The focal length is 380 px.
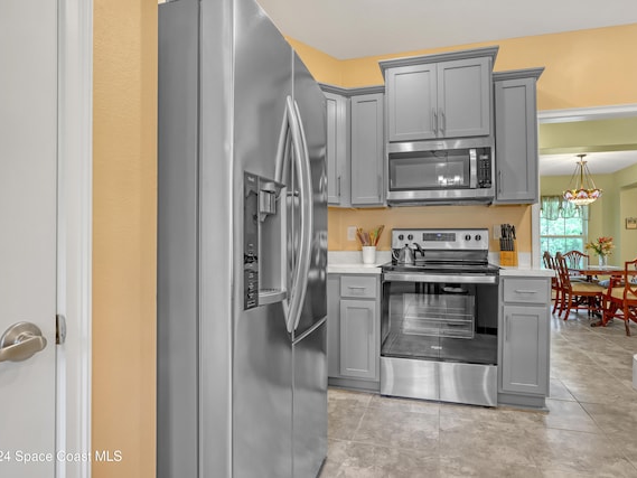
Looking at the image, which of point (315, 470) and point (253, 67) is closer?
point (253, 67)

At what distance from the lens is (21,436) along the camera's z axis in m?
0.79

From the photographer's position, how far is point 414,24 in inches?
123

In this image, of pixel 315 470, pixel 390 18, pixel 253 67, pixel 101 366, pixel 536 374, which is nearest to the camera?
pixel 101 366

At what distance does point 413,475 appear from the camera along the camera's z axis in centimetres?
188

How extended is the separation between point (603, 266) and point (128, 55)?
7.75 metres

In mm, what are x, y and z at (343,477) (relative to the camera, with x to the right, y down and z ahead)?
(124, 1184, 1866)

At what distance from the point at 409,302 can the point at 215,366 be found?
1992 millimetres

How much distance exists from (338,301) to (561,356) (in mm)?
2583

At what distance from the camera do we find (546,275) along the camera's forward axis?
99.0 inches

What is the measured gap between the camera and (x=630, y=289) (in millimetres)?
4874

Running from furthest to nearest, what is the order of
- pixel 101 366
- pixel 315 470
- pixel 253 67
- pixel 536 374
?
pixel 536 374 → pixel 315 470 → pixel 253 67 → pixel 101 366

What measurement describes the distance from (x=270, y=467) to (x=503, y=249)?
258 cm

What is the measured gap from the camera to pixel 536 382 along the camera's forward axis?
254 cm

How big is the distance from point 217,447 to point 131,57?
43.2 inches

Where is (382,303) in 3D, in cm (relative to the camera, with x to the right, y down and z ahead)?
(48, 49, 284)

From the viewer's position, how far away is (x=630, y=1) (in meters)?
2.77

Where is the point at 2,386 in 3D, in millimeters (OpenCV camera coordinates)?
(-625, 293, 762)

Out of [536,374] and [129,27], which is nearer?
[129,27]

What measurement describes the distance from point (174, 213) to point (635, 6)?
12.2 feet

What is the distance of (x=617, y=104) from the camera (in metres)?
3.05

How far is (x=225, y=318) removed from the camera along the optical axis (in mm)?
1062

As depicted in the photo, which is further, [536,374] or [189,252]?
[536,374]
